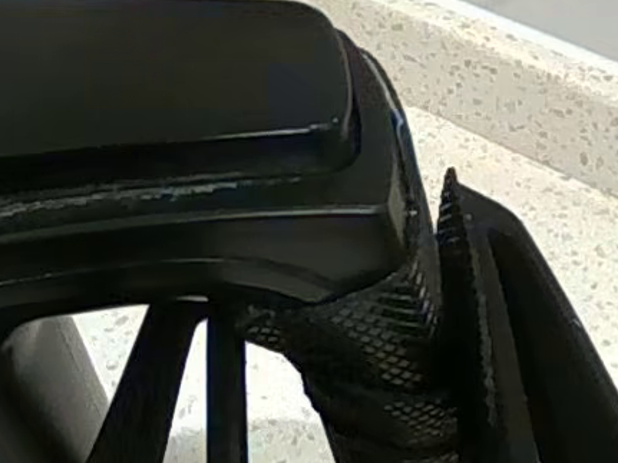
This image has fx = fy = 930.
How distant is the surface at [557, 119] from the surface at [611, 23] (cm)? 4.0 centimeters.
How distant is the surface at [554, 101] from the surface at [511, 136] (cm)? 2.7 centimeters.
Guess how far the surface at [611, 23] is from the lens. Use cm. 34.2 centimeters.
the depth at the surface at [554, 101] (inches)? 14.1 inches.
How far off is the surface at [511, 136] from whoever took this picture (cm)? 37.9 centimeters.
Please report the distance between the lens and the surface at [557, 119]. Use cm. 36.1 centimeters.
